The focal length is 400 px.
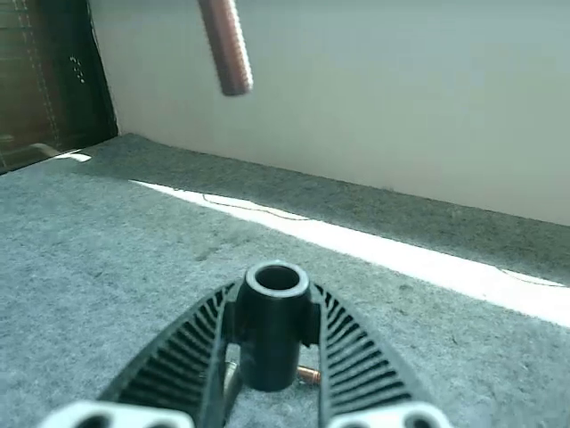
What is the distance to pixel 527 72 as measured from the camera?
1.282 ft

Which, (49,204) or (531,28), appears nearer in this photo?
(531,28)

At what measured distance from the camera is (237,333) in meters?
0.11

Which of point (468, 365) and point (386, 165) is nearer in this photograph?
point (468, 365)

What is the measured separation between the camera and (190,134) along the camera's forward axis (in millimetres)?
672

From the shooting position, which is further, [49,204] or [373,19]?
[49,204]

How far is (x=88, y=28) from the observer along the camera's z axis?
0.68 metres

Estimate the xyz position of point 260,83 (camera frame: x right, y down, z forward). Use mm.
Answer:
(-48, -182, 557)

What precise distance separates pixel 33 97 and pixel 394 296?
25.39 inches

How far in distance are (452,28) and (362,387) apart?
1.385ft

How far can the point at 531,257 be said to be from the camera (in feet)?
1.23

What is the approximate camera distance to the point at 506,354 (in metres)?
0.28

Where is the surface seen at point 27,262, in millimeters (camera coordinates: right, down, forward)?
(-268, 48, 402)

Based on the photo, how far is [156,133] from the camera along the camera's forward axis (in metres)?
0.72

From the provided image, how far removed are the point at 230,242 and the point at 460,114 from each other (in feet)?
0.93

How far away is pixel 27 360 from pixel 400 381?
1.007 ft

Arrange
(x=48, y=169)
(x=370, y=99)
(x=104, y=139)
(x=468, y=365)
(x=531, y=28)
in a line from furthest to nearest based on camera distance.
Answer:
(x=104, y=139), (x=48, y=169), (x=370, y=99), (x=531, y=28), (x=468, y=365)

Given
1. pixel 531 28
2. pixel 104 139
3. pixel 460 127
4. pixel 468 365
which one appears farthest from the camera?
pixel 104 139

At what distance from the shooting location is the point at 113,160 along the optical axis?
0.65 m

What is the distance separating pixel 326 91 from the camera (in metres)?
0.51

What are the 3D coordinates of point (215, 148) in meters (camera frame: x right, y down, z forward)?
(-0.131, -0.108, 0.655)

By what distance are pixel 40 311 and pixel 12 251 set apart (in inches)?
4.94

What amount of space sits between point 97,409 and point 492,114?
45.0 cm
